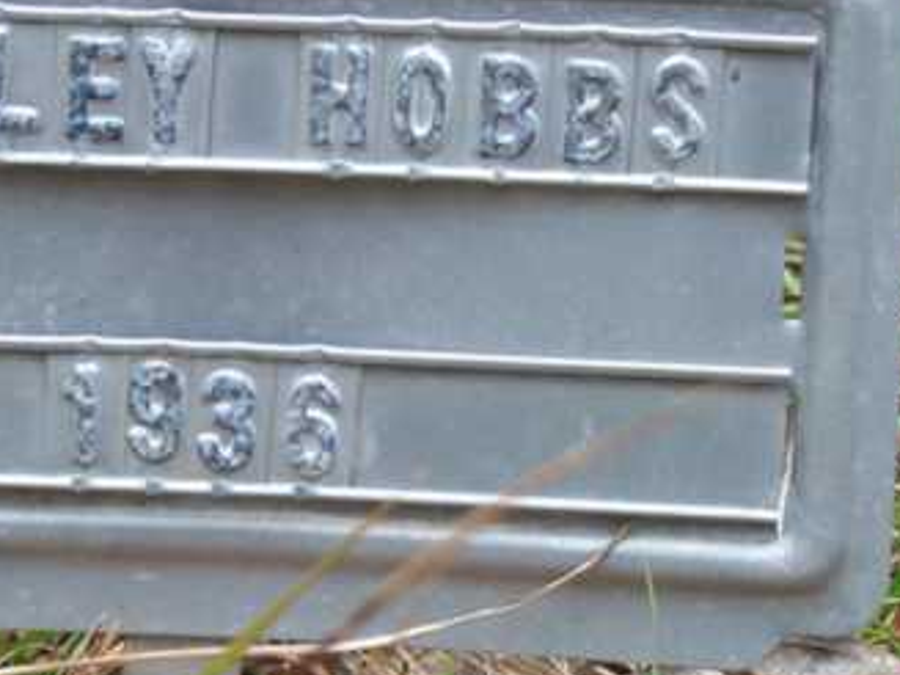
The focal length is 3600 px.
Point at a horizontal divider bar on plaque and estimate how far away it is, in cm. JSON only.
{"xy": [213, 17], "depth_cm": 40.6}
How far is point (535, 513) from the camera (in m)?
0.417
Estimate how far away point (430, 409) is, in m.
0.417
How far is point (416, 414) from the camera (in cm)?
41.7
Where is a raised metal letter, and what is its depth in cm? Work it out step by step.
Position in the image: (166, 81)
Opposite edges: (163, 147), (169, 37)
Size in pixels = √((169 - 163)² + (147 - 37)²) = 110 px
Physical size ≈ 1.2 cm
Depth = focal length × physical size / size in pixels = 3600 × 1.2 / 110 = 39.3 cm
